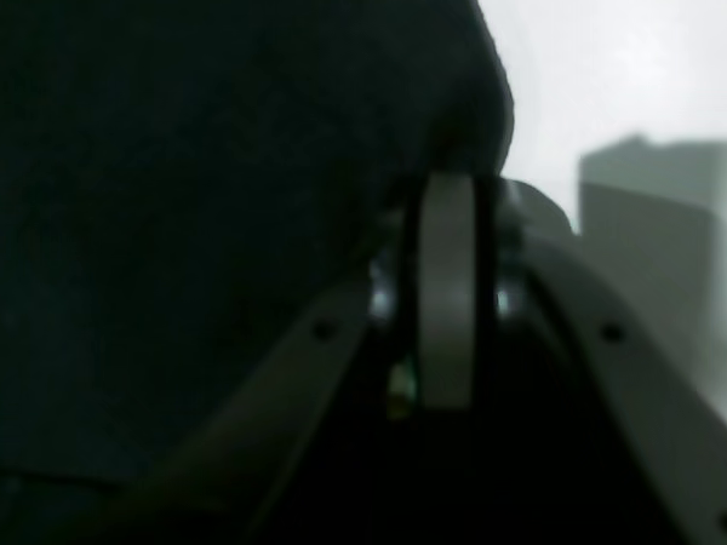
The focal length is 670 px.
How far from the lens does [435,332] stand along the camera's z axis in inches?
3.54

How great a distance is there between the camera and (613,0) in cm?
10.4

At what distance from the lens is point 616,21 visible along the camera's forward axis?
104 millimetres

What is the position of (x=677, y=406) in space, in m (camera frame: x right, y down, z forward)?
(0.034, 0.014, 0.067)

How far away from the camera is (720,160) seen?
10.2 centimetres

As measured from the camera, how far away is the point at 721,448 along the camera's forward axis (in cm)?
6.0

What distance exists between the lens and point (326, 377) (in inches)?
3.09

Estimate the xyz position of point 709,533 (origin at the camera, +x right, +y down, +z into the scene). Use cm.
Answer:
(2.9, 2.2, 5.1)

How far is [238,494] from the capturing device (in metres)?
0.062

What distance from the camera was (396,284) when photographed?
0.095 meters

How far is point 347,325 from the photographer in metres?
0.088
